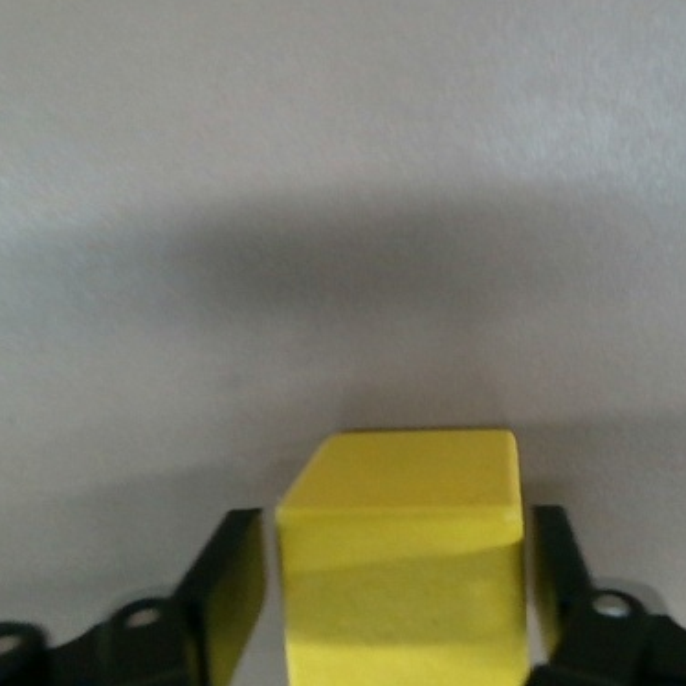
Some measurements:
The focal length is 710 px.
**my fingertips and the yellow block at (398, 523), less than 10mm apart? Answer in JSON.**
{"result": false}

